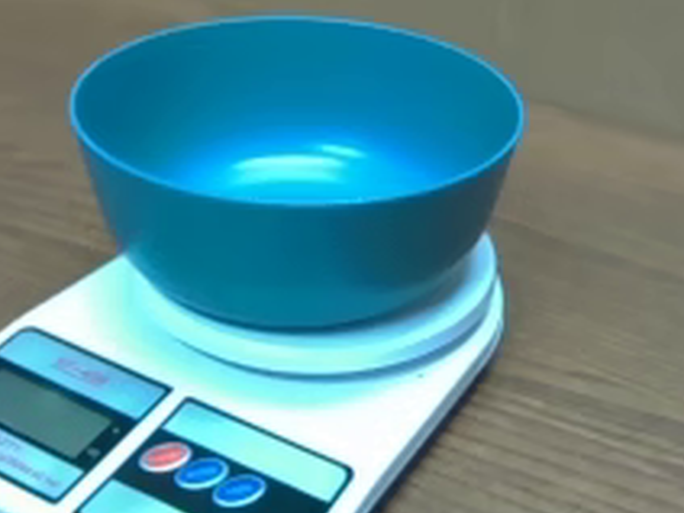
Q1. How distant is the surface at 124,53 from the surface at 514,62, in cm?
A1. Approx. 32.1 cm

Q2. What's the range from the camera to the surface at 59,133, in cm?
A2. Approx. 59.4 cm

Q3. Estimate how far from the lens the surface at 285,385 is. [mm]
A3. Approx. 375 mm

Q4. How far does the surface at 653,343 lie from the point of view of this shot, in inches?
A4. Approx. 17.5 in

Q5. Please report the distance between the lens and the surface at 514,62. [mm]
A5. Approx. 671 mm

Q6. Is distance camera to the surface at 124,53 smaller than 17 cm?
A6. No

